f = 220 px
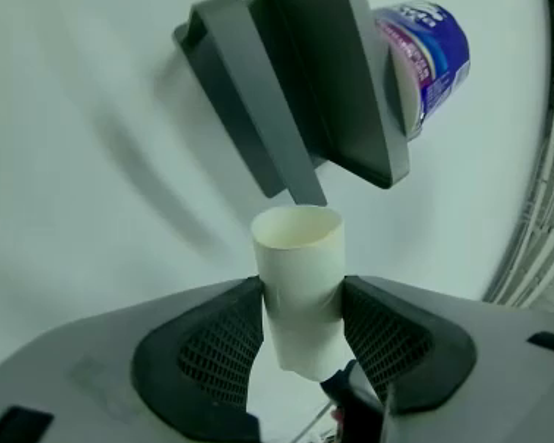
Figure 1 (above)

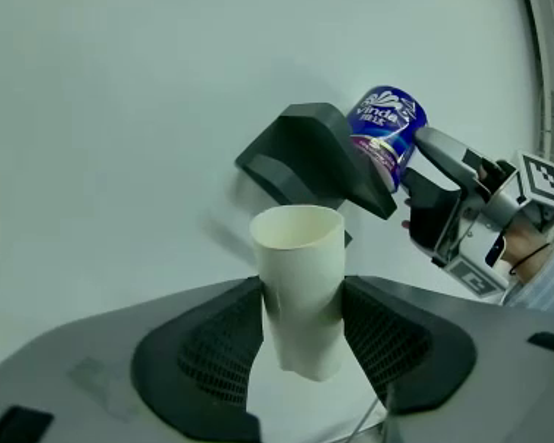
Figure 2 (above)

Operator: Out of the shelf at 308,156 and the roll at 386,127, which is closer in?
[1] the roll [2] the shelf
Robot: 1
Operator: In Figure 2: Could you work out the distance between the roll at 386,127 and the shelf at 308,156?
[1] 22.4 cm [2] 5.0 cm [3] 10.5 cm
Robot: 3
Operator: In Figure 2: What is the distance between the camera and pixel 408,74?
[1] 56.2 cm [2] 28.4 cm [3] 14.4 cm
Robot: 2
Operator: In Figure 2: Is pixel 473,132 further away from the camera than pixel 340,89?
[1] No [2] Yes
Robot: 2
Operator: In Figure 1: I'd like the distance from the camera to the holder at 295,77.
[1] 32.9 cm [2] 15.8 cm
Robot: 2
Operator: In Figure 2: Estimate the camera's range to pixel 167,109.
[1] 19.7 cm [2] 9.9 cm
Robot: 1
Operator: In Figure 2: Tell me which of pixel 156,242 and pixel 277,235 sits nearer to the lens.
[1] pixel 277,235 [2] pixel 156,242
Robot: 1
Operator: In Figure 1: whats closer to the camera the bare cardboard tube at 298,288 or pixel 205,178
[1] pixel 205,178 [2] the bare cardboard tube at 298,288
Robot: 2
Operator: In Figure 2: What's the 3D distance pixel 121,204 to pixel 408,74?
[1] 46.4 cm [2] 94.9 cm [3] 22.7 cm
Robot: 1
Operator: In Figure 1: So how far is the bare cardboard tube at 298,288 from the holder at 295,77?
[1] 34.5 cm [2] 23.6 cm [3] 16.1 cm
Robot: 3
